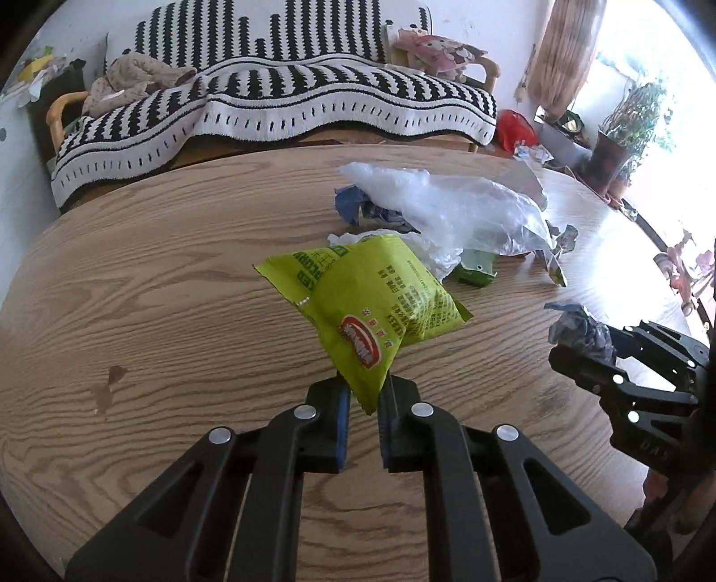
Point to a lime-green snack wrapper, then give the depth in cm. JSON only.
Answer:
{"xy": [371, 305], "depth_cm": 9.9}

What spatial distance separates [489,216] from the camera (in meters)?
0.189

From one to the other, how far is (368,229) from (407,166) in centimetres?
15.4

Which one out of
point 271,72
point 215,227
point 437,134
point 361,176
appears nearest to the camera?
point 361,176

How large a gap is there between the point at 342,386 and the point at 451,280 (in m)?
0.152

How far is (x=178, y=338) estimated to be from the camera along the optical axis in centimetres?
15.6

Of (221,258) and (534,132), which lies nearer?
(221,258)

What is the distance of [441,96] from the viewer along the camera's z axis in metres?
0.756

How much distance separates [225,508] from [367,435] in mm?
102

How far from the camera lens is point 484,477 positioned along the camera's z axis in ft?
0.200

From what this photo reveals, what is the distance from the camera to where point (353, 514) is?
109 millimetres

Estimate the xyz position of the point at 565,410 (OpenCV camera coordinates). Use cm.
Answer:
(15.8, 9.2, 15.2)

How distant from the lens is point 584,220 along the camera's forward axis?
13.88 inches

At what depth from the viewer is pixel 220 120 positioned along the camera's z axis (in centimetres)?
55.5

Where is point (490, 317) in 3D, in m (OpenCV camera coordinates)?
(0.103, 0.021, 0.199)

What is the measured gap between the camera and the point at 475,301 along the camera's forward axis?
0.206m

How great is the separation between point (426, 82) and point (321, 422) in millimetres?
1038

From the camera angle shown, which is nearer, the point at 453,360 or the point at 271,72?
the point at 453,360
